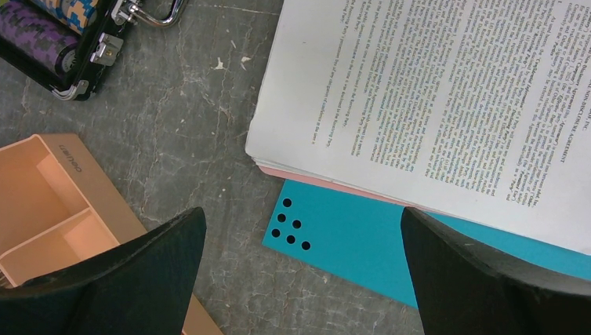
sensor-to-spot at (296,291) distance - 34 cm
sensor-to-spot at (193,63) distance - 32 cm
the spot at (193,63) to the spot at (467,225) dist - 29 cm
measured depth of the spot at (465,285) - 9 cm
